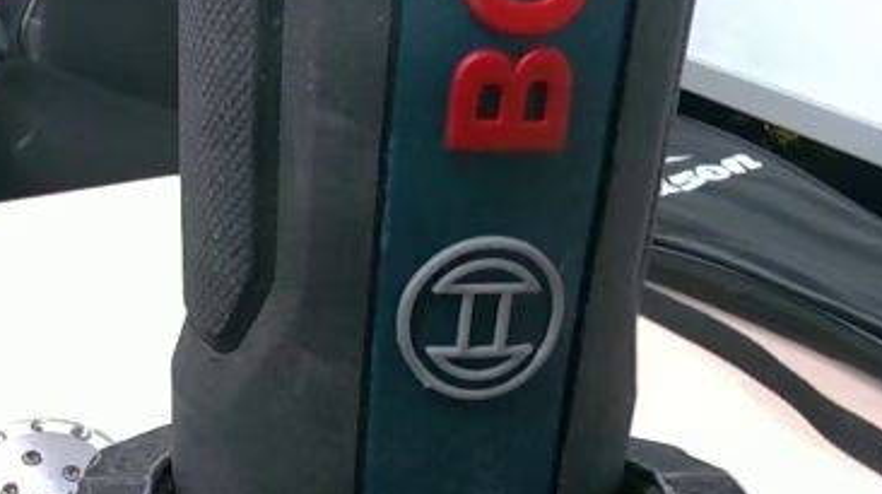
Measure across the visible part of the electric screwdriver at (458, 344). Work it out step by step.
True size ~ 3.4 cm
Edge pixels: (181, 340), (631, 347)
Size in pixels = sqrt((631 - 181)**2 + (347 - 340)**2) = 450 px
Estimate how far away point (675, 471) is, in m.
0.079
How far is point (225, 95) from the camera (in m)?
0.065
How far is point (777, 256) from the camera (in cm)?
54.2
